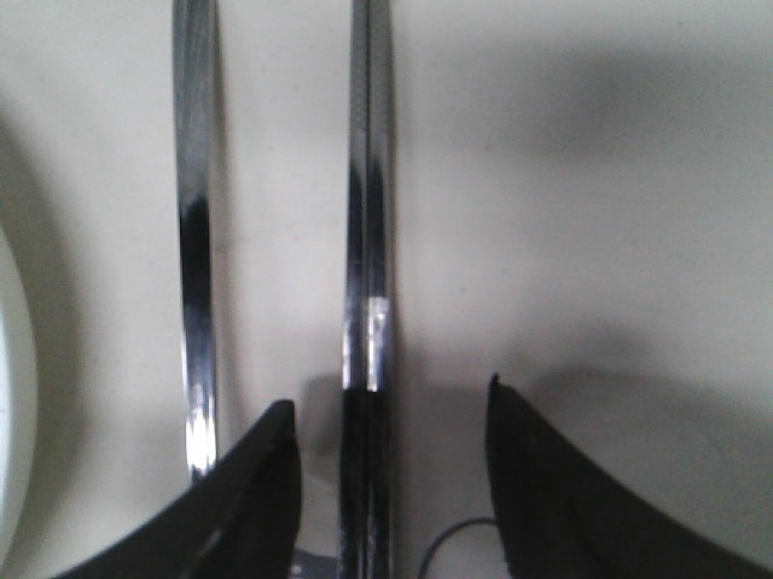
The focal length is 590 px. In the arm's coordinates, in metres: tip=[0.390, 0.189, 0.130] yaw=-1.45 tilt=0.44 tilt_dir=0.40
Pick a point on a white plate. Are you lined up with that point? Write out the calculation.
White plate: pixel (22, 397)
Going straight down, the gripper lands at: (405, 425)
Offset right in the image ~ -0.082 m
Offset up in the image ~ 0.009 m
Image right, in the arm's axes = (cos(yaw), sin(yaw)) = (cos(-1.45), sin(-1.45)) = (0.121, -0.993)
Image up, in the arm's axes = (-sin(yaw), cos(yaw)) = (0.993, 0.121)
Move = offset right * image right + offset up * image up = -0.082 * (0.121, -0.993) + 0.009 * (0.993, 0.121) = (-0.001, 0.083) m
Goal = tip + move = (0.390, 0.189) + (-0.001, 0.083) = (0.389, 0.272) m
Length of the move = sqrt((-0.001)**2 + 0.083**2) = 0.083 m
Lined up (within 0.02 m)? 0.083 >= 0.02, so no
